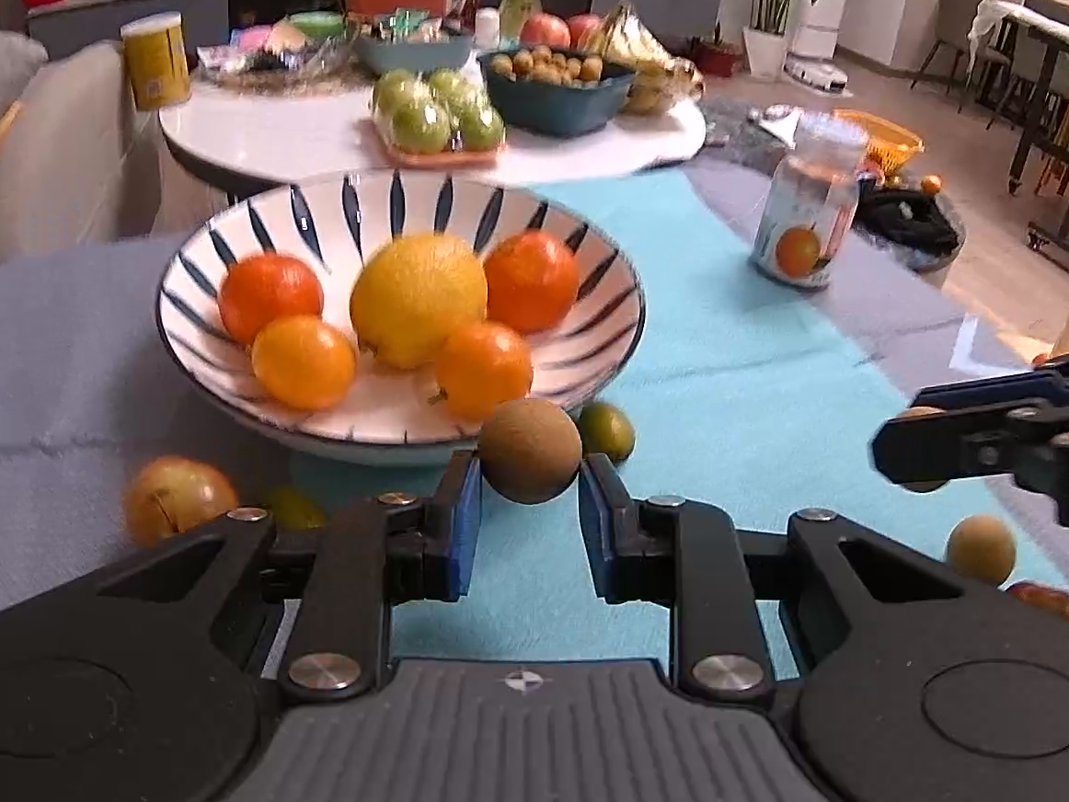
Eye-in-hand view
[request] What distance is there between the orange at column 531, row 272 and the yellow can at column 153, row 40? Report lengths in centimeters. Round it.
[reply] Straight line: 78 centimeters.
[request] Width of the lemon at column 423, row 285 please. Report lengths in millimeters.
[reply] roughly 52 millimeters
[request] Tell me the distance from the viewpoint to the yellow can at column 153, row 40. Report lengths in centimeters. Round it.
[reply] About 77 centimeters from the camera.
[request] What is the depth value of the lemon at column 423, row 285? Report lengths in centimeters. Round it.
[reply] The camera is 23 centimeters from the lemon at column 423, row 285.
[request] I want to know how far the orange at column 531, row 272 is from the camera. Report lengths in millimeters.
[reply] 266 millimeters or so.
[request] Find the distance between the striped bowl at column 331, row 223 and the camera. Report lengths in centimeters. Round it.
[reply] Its depth is about 31 centimeters.
